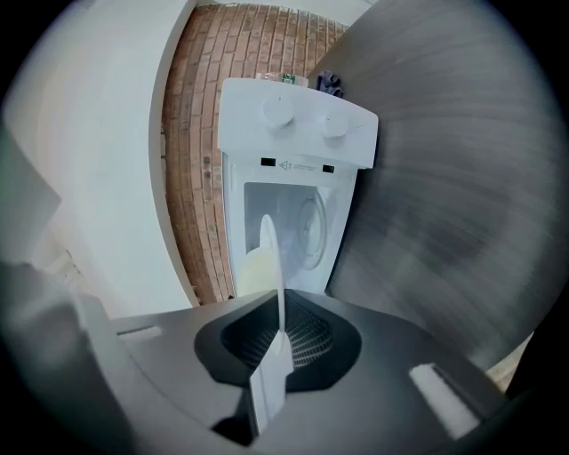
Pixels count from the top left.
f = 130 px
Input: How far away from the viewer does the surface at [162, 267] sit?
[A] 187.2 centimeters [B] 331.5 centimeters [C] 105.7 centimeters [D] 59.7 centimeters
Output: D
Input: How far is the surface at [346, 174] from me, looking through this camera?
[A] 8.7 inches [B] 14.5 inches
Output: A
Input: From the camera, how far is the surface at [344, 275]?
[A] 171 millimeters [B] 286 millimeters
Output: B
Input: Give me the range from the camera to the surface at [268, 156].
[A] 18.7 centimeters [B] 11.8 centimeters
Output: A
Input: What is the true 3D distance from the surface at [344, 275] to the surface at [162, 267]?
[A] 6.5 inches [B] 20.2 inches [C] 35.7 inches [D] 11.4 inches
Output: C
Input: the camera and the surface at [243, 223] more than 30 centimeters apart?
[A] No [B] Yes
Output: A
